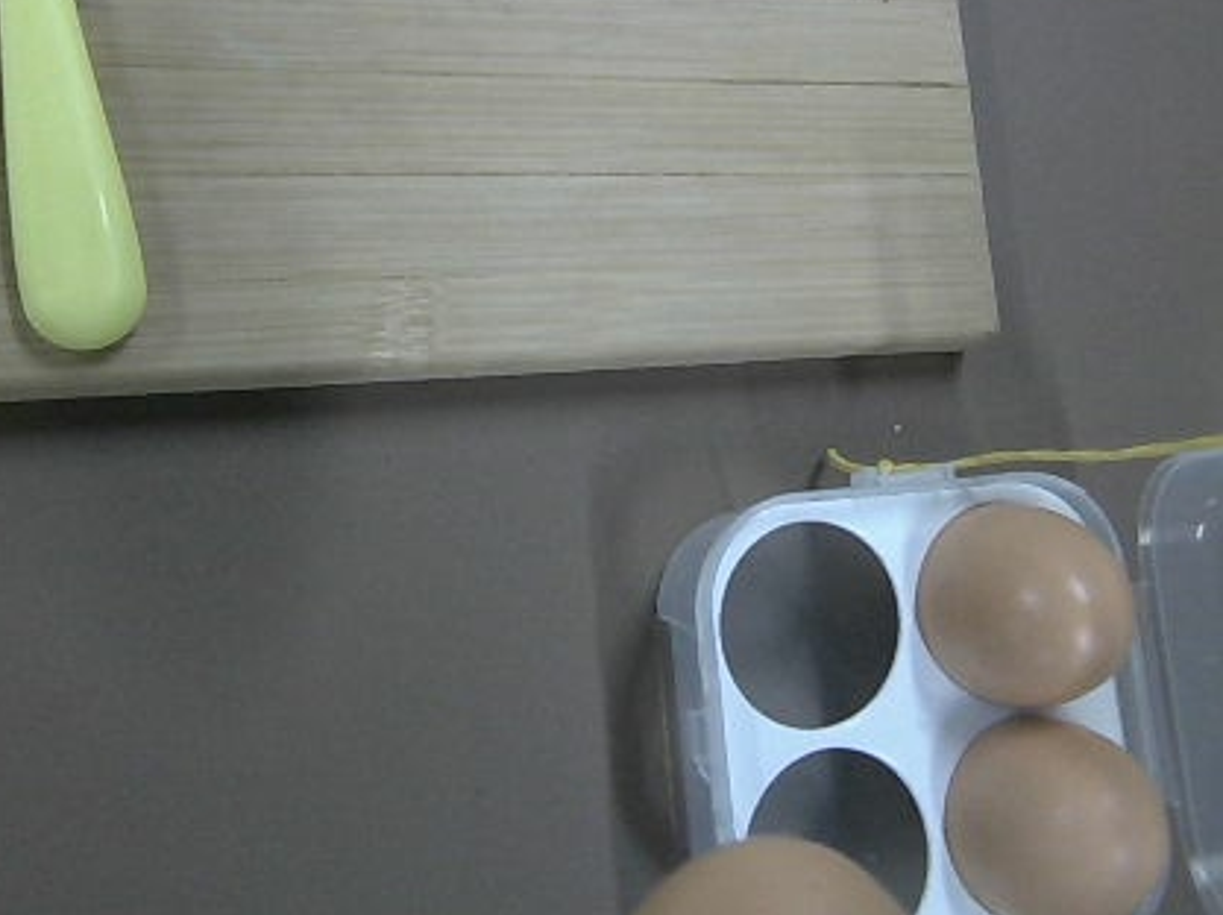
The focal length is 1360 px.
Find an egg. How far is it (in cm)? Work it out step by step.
Location: (1025, 599)
Opposite edges: (919, 605), (1133, 605)
Size in pixels = 1133 - 919 = 214 px
Physical size ≈ 4.3 cm
Depth = focal length × physical size / size in pixels = 1360 × 4.3 / 214 = 27.3 cm
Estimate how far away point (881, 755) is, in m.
0.29
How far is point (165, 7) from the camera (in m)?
0.28
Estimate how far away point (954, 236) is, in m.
0.33
